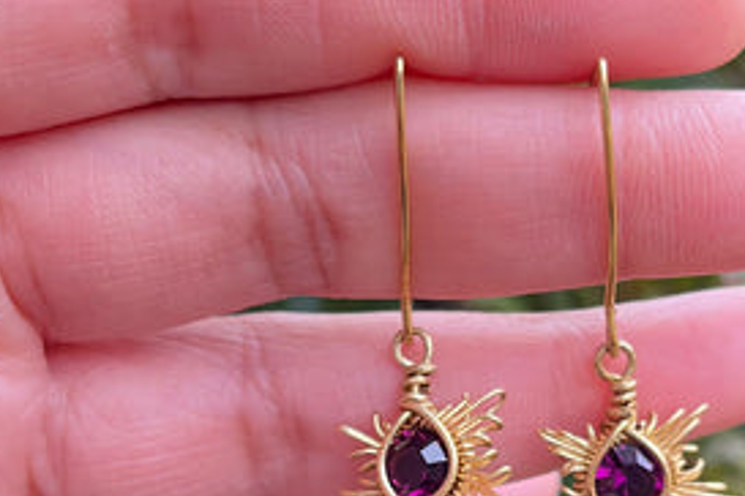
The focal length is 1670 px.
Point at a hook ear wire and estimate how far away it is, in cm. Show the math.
Location: (612, 241)
Endpoints: (604, 58), (609, 377)
Span in pixels = √((609 − 604)² + (377 − 58)²) = 319 px
Physical span ≈ 2.7 cm
Depth = focal length × physical span ÷ span in pixels = 1670 × 2.7 ÷ 319 = 14.1 cm
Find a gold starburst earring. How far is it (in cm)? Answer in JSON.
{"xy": [421, 434], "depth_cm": 13.9}
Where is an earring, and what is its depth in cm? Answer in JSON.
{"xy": [626, 440], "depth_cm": 14.0}
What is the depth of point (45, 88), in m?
0.13
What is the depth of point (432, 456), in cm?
13.9
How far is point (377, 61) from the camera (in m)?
0.13
